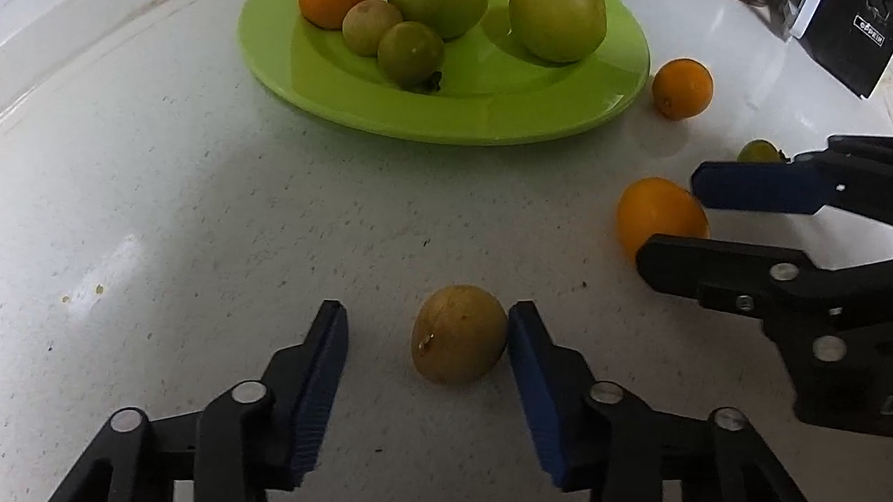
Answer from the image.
Question: In pixel coordinates with the origin at the top-left and y increasing downward, which has the larger y value: the orange seen at x=683, y=84 or the brown round fruit seen at x=460, y=321?
Answer: The brown round fruit

Question: Scanning the image column by column from right to left, which do you reach first, the brown round fruit seen at x=460, y=321 or the orange seen at x=683, y=84?
Answer: The orange

Question: To make the brown round fruit seen at x=460, y=321's bounding box enclose the orange seen at x=683, y=84 as well, do you extend it on the right or left side?
Answer: Right

Question: By the rule that equal-sized things look smaller with distance, which of two equal-sized objects at these positions would seem largest, the orange seen at x=683, y=84 or the brown round fruit seen at x=460, y=321?
Answer: The brown round fruit

